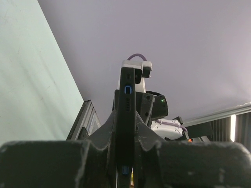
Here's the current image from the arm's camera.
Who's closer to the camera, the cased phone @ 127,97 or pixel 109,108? the cased phone @ 127,97
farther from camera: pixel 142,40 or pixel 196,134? pixel 196,134
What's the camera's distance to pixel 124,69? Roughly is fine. ~129 millimeters
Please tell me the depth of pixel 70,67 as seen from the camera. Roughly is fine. ~758 millimeters
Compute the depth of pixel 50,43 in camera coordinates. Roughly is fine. ~584 millimeters
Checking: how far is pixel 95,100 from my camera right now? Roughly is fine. ~847 millimeters
